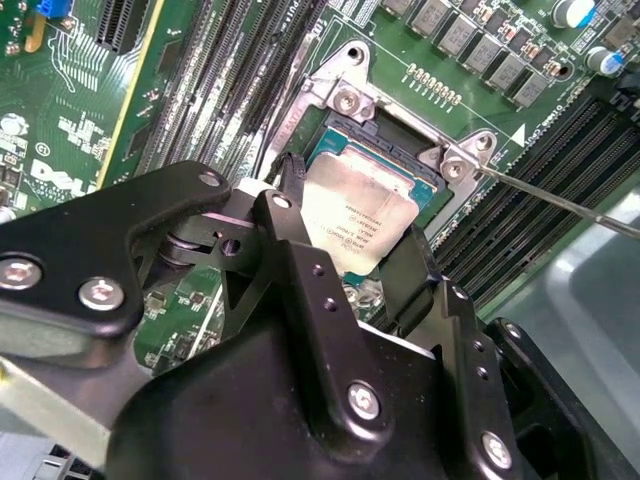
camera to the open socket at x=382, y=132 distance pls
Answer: 142 millimetres.
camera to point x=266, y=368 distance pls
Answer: 68 millimetres.
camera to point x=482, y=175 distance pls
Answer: 147 millimetres.
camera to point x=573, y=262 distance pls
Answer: 166 millimetres.
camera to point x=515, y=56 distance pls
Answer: 125 millimetres.
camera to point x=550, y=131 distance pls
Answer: 142 millimetres.
